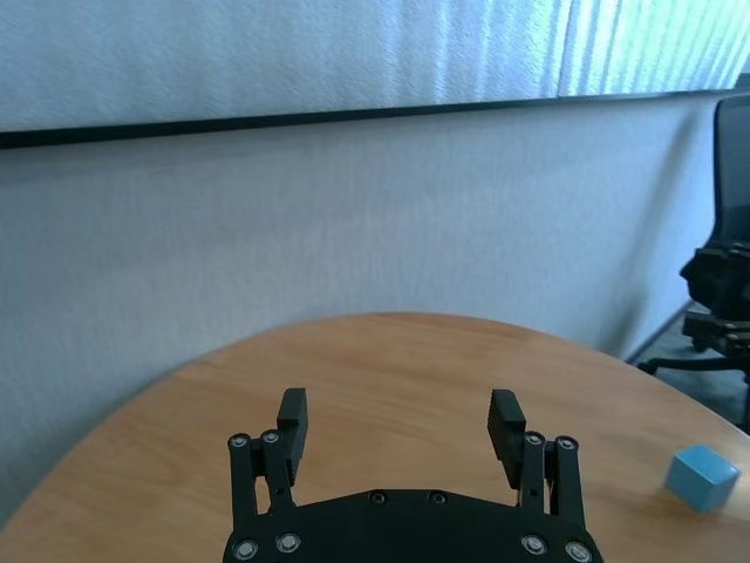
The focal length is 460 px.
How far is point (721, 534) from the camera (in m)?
0.32
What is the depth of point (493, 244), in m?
0.85
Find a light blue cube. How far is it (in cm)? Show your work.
Position in the image: (703, 476)
Opposite edges: (685, 502), (716, 452)
Apparent size = √((716 − 685)² + (502 − 452)²) = 59 px
Physical size ≈ 4.4 cm
Distance = focal length × physical size ÷ apparent size = 460 × 4.4 ÷ 59 = 34.3 cm
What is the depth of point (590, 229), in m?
1.13
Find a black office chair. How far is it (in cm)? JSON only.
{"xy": [721, 294], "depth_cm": 137.6}
